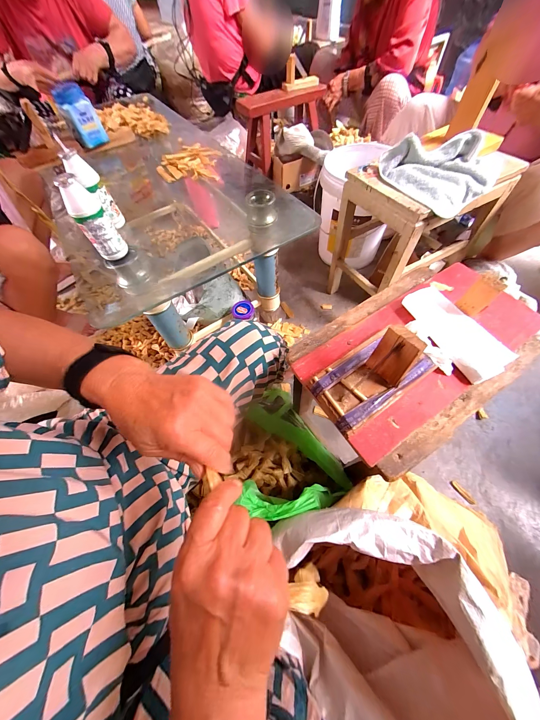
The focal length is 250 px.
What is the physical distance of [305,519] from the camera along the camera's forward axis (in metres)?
0.340

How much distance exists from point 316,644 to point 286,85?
65.98 inches

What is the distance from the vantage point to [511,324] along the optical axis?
1.236 feet

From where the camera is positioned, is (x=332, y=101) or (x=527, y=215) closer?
(x=527, y=215)

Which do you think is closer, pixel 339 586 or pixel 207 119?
pixel 339 586

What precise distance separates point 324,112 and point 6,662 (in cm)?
175.0

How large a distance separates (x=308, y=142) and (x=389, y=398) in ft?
3.851

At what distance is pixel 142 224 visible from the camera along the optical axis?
3.972ft

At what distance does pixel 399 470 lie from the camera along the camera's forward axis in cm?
30.5

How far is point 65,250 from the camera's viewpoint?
1092 mm

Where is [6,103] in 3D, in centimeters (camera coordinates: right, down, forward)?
(-146.5, -142.4, 136.3)

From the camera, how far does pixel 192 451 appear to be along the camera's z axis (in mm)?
217

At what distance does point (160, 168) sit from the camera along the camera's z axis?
0.647 metres

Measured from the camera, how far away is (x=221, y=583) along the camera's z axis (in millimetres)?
157

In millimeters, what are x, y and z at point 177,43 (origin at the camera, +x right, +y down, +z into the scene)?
(-489, -1679, 1272)

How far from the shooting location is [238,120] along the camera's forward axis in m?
1.426

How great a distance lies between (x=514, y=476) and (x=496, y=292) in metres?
0.613

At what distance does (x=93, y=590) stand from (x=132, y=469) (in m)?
0.119

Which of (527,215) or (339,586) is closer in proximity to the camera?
(339,586)

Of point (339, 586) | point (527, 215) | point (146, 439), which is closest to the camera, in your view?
point (146, 439)

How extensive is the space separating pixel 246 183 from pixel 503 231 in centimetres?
77.6

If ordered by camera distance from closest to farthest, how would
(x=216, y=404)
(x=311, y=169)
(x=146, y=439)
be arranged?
1. (x=146, y=439)
2. (x=216, y=404)
3. (x=311, y=169)

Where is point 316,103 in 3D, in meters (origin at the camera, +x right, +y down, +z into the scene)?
(0.211, -1.169, 1.088)
